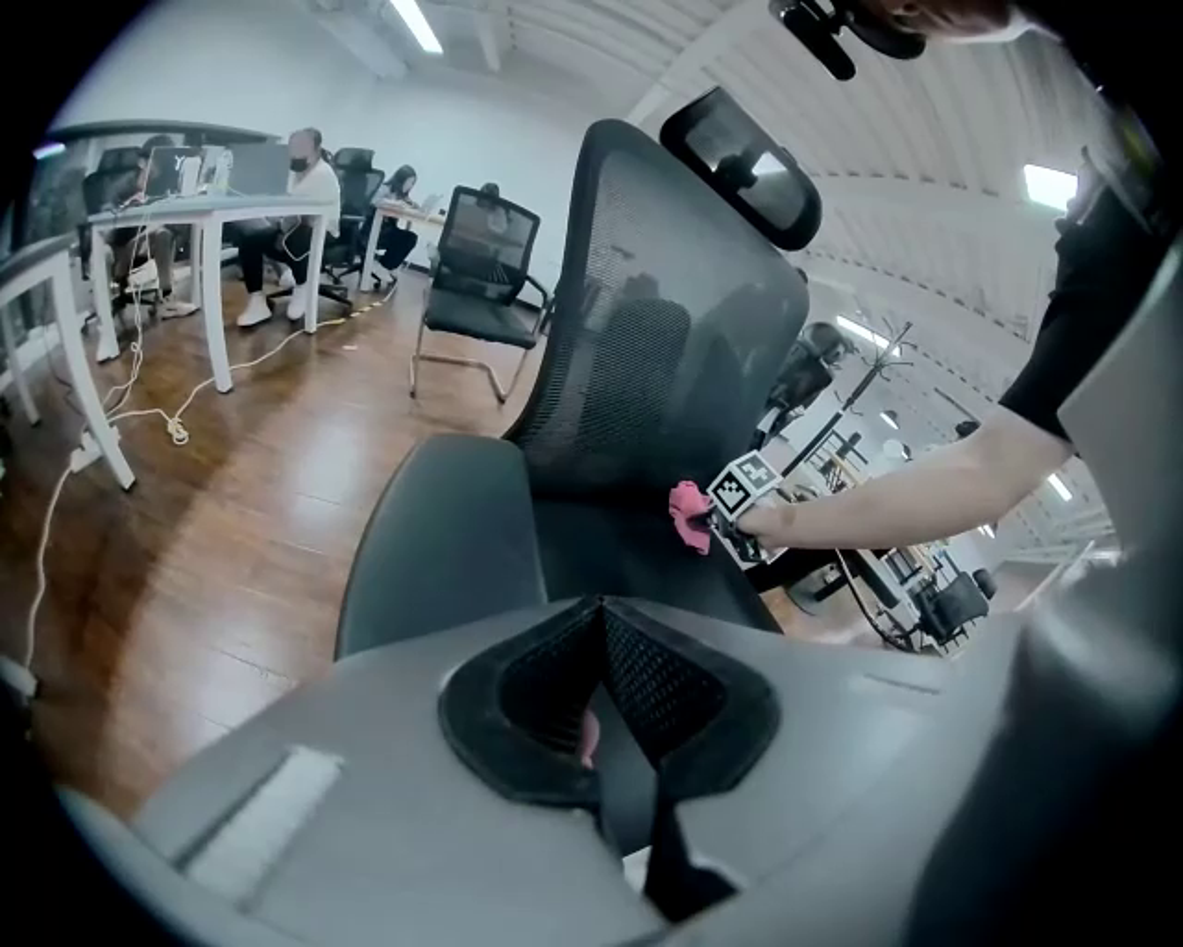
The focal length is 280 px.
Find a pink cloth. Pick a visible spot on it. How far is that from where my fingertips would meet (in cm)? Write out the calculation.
Where the fingertips would meet: at (613, 598), depth: about 11.0 cm
Pink cloth: at (688, 502), depth: about 51.2 cm
Ahead = object depth - fingertip depth = 51.2 - 11.0 = 40.2 cm
Right of the fingertips: about 17.0 cm
Down from the fingertips: about 0.9 cm
Distance = sqrt(ahead^2 + right^2 + down^2) = sqrt(40.2^2 + 17.0^2 + 0.9^2) = 43.7 cm
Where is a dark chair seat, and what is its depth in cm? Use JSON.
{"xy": [457, 313], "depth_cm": 102.1}
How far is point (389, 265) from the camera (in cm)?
198.0
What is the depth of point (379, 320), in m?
1.56
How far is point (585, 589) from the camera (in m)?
0.35
